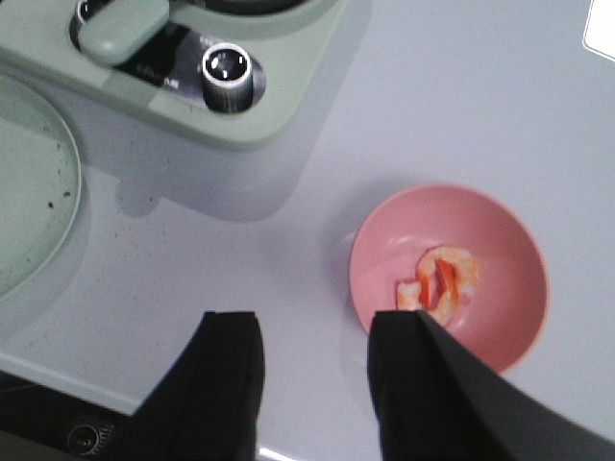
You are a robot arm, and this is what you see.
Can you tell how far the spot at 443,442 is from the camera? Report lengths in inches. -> Maybe 2.9in.
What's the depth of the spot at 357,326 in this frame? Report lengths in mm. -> 348mm.
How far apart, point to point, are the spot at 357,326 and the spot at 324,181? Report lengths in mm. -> Somewhere around 113mm.
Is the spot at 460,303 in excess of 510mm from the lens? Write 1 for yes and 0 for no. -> 0
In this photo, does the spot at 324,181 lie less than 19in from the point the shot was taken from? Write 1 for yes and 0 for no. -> 1
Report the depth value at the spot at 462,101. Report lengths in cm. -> 40.8cm or so.
